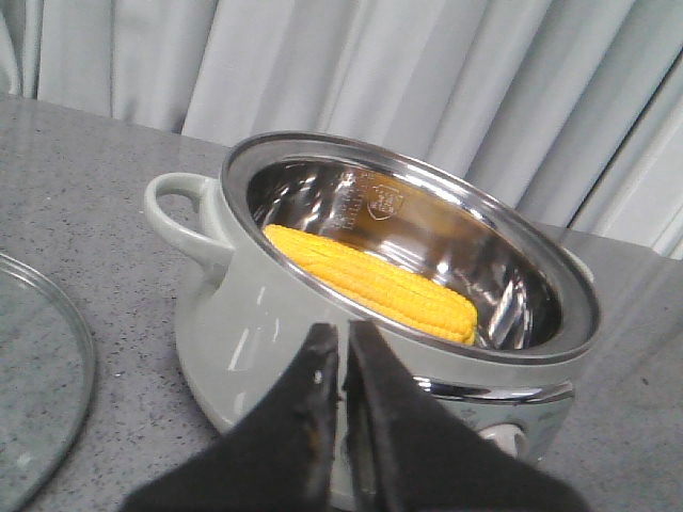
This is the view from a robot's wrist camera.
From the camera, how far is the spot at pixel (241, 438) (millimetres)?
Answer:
69 millimetres, roughly.
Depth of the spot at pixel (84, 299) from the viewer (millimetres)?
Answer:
Its depth is about 369 millimetres.
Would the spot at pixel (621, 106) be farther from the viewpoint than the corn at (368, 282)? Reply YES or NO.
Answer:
YES
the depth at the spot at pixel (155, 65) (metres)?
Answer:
About 0.628 metres.
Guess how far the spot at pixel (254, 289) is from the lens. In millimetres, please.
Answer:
Roughly 247 millimetres from the viewpoint.
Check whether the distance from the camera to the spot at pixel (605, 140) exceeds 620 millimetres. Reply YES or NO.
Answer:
YES
